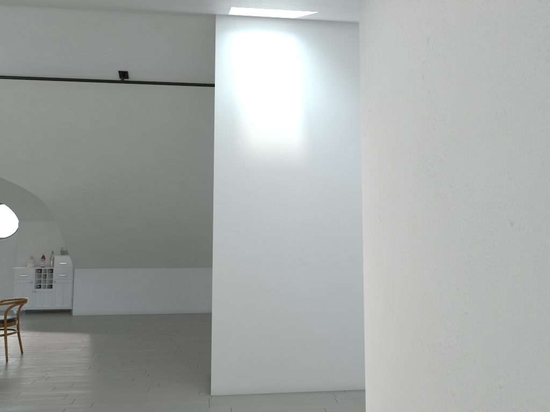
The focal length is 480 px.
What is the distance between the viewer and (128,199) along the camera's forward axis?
7997 millimetres

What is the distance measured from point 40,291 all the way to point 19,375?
4.60 meters

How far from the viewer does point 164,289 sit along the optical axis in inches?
376

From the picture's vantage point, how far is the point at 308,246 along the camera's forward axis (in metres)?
4.84

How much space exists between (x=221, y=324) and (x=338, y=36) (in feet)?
10.6

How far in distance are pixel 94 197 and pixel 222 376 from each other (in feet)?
14.6

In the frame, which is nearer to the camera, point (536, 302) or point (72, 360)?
point (536, 302)

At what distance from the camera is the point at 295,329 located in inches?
187

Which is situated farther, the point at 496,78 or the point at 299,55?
the point at 299,55

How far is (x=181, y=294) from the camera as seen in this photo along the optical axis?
9.58 metres

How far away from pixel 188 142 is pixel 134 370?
10.8 feet

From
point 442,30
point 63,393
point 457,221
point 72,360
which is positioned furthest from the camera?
point 72,360

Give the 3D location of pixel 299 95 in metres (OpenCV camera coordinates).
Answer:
(0.26, -1.01, 4.98)

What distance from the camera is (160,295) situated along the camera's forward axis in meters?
9.53

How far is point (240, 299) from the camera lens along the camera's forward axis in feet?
15.4

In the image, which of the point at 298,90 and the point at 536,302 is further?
the point at 298,90

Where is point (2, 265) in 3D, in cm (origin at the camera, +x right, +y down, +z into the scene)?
(-574, 155, 1003)

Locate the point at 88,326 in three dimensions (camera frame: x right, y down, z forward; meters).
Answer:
(-3.17, 2.30, 8.10)

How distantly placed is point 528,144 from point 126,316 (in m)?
9.27

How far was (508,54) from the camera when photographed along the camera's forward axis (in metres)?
1.03

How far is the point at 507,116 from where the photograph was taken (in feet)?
3.37

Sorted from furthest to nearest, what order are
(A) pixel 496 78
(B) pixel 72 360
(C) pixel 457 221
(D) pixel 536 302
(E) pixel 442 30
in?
1. (B) pixel 72 360
2. (E) pixel 442 30
3. (C) pixel 457 221
4. (A) pixel 496 78
5. (D) pixel 536 302

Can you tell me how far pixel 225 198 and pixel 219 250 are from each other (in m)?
0.52
